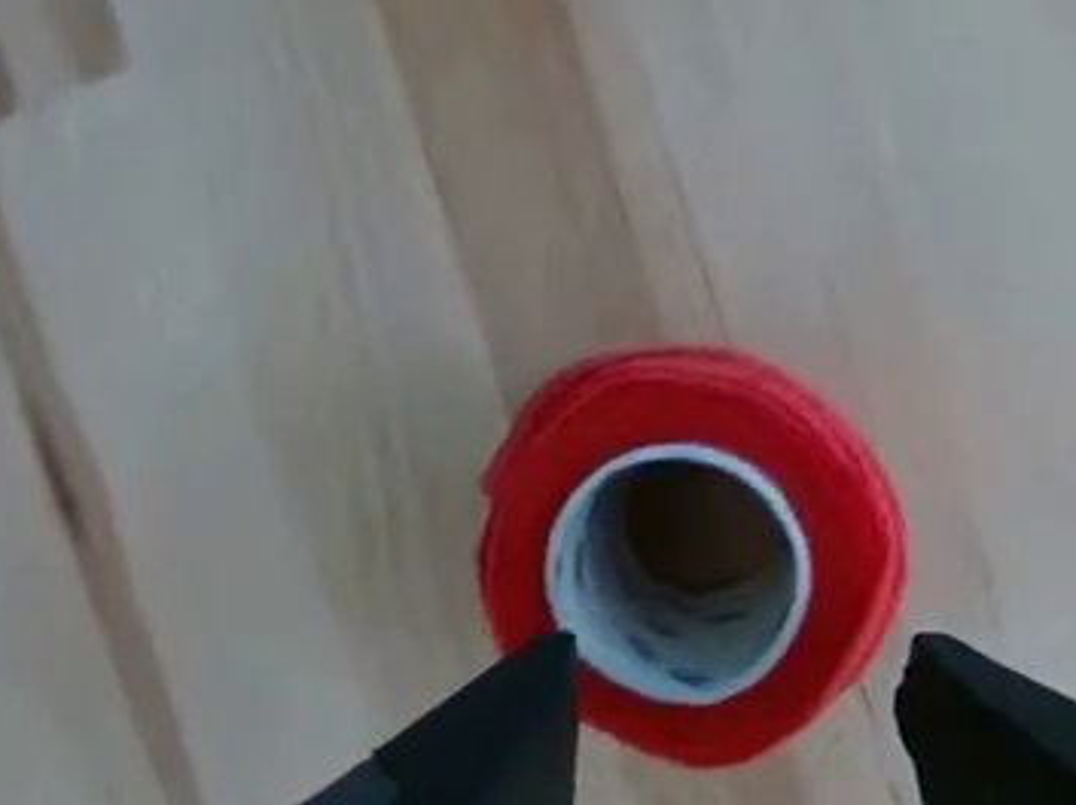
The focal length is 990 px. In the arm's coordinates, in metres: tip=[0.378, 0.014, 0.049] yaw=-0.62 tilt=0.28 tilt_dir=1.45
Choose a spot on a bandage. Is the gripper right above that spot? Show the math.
Bandage: at (696, 553)
Spot straight below the gripper: (756, 656)
Gap right in the image ≈ -0.012 m
Gap up in the image ≈ 0.004 m
Image right, in the arm's axes = (cos(yaw), sin(yaw)) = (cos(-0.62), sin(-0.62)) = (0.814, -0.581)
Image up, in the arm's axes = (-sin(yaw), cos(yaw)) = (0.581, 0.814)
Move = gap right × image right + gap up × image up = -0.012 × (0.814, -0.581) + 0.004 × (0.581, 0.814) = (-0.007, 0.010) m
Goal = tip + move = (0.378, 0.014) + (-0.007, 0.010) = (0.371, 0.024) m
Distance to move = √((-0.007)² + 0.010²) = 0.012 m
Lined up (within 0.02 m)? 0.012 < 0.02, so yes
